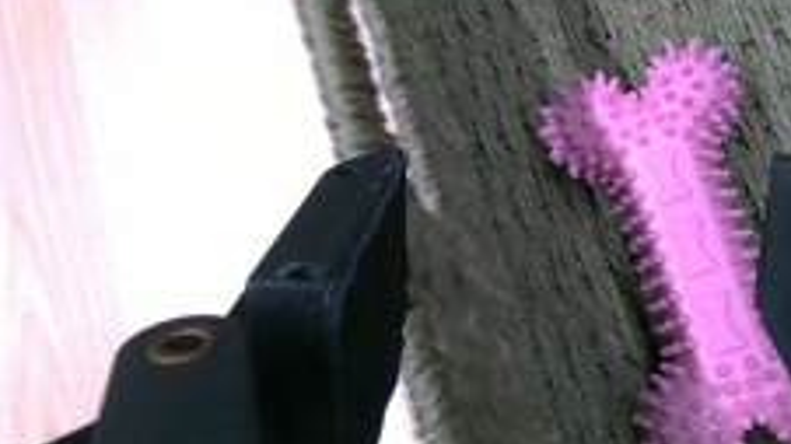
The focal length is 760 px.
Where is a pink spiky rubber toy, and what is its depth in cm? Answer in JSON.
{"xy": [631, 141], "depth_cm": 21.3}
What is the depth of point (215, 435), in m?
0.06
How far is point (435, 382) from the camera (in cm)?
11.4
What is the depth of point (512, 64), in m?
0.26
